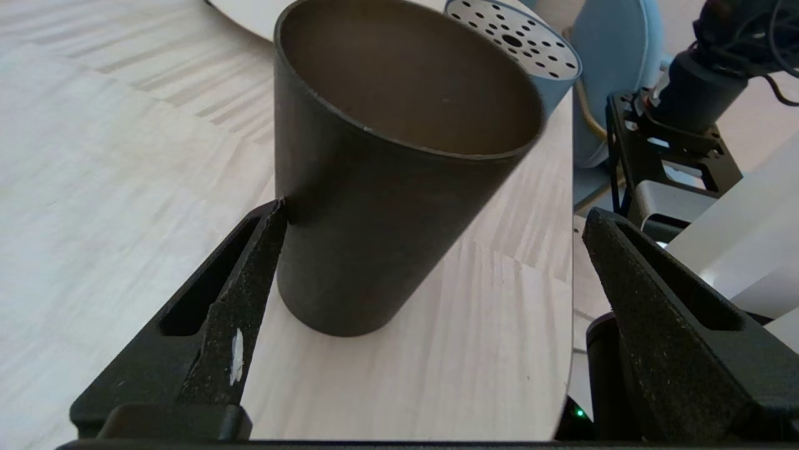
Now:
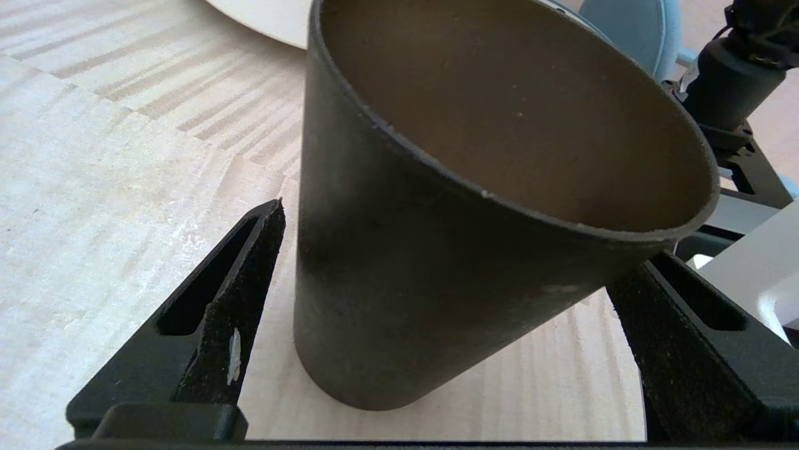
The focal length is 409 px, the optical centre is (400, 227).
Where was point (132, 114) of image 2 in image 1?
[159, 102]
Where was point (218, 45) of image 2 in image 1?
[230, 49]
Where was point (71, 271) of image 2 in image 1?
[113, 218]
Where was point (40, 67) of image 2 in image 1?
[87, 64]
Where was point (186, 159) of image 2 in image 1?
[202, 139]
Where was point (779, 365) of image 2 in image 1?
on the gripper
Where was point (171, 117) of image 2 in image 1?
[191, 106]
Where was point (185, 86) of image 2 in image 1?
[203, 81]
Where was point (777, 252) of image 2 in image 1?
[712, 232]
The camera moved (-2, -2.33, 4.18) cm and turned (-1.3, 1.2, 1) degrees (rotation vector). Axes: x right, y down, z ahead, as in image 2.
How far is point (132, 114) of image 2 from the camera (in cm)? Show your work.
Match in image 1: (159, 102)
Lens distortion: small
Without the rotation = (159, 102) rotated by (1.3, -1.2, -1) degrees = (143, 95)
Disparity in y = 95 − 114 = -19 px
Pixels from centre = 95 − 227 = -132 px
Depth = (focal length × move down − pixels from centre × move ahead) ÷ disparity = (409 × (-2.33) − (-132) × 4.18) ÷ (-19) = (-952.97 − (-551.76)) ÷ (-19) = -401.21 ÷ (-19) = 21.1 cm
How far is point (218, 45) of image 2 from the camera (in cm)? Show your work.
Match in image 1: (230, 49)
Lens distortion: small
Without the rotation = (230, 49) rotated by (1.3, -1.2, -1) degrees = (215, 39)
Disparity in y = 39 − 45 = -6 px, too small to triangulate
Depth by eye ≈ 26.9 cm
